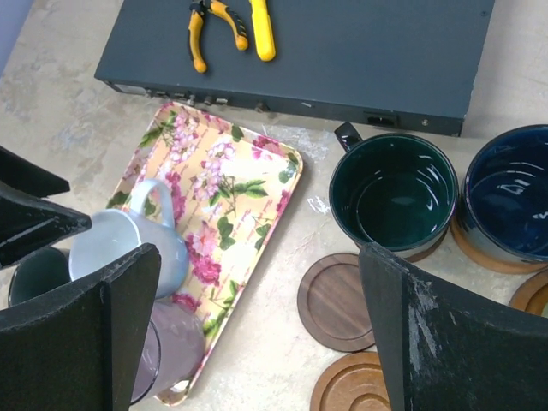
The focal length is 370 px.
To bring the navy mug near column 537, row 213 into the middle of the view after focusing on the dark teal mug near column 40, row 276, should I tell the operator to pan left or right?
right
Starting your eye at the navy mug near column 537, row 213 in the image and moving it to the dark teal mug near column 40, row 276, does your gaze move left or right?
left
